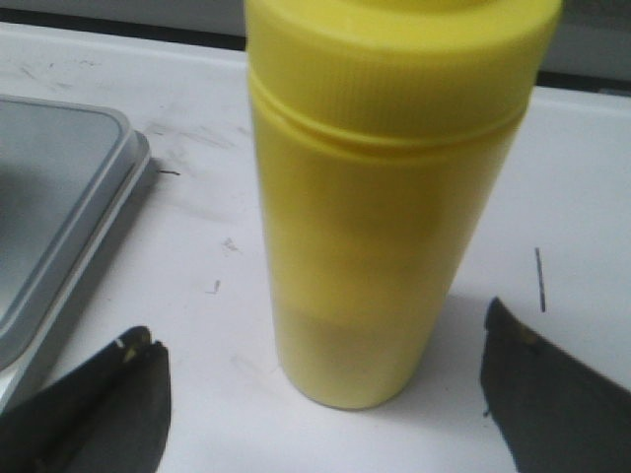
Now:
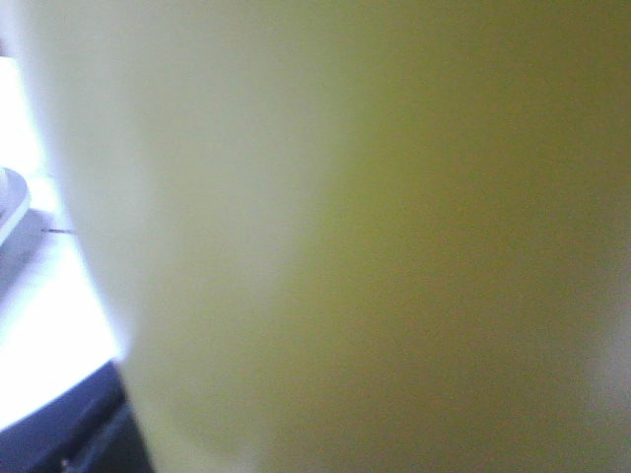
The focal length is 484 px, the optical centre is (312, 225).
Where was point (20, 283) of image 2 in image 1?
[148, 206]
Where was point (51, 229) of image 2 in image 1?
[162, 170]
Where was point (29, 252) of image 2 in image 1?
[150, 187]
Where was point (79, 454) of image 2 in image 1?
on the gripper
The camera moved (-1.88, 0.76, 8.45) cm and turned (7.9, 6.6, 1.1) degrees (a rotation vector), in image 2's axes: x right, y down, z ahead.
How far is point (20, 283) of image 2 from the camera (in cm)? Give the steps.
Match in image 1: (148, 206)
Lens distortion: small
With the camera's turn undone = (148, 206) rotated by (-7.9, -6.6, -1.1) degrees = (82, 278)
Disparity in x = 82 - 20 = 62 px
Pixels from centre = 82 - 312 = -230 px
Depth = (focal length * move right - pixels from centre * move ahead) / disparity = (484 * (-1.88) - (-230) * 8.45) / 62 = (-909.92 - (-1943.5)) / 62 = 1033.58 / 62 = 16.7 cm
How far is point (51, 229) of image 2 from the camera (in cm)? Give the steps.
Match in image 1: (162, 170)
Lens distortion: small
With the camera's turn undone = (162, 170) rotated by (-7.9, -6.6, -1.1) degrees = (99, 240)
Disparity in x = 99 - 51 = 48 px
Pixels from centre = 99 - 312 = -213 px
Depth = (focal length * move right - pixels from centre * move ahead) / disparity = (484 * (-1.88) - (-213) * 8.45) / 48 = (-909.92 - (-1799.85)) / 48 = 889.93 / 48 = 18.5 cm
